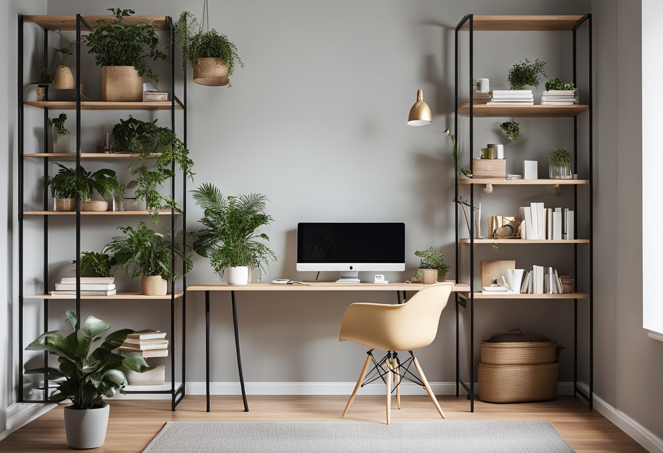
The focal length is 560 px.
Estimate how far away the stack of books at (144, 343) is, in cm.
374.0
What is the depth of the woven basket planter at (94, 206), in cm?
372.9
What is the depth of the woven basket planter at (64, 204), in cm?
370.7
